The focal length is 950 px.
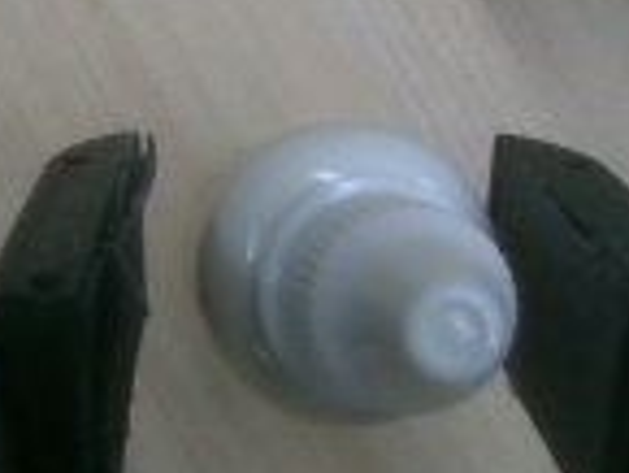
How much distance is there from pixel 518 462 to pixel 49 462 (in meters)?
0.09

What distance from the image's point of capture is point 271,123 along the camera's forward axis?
0.14m

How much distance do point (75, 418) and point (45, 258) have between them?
0.044 feet

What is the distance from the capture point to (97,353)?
0.252ft

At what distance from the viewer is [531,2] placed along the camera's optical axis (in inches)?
5.76

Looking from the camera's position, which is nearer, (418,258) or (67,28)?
(418,258)

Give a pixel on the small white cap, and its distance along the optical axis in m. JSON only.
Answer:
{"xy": [357, 271], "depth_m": 0.081}

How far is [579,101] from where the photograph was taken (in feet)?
0.49

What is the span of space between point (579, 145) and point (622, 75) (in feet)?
0.04

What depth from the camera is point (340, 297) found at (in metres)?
0.08

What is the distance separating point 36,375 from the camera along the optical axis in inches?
2.88

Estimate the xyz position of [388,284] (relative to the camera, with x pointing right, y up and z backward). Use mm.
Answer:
(6, -4, -80)

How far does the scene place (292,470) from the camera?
5.71 inches

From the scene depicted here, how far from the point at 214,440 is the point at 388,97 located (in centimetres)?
5.8

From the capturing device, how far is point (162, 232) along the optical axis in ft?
0.46

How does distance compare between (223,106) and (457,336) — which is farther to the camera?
(223,106)

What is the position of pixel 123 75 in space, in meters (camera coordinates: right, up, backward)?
(-0.029, 0.024, -0.137)
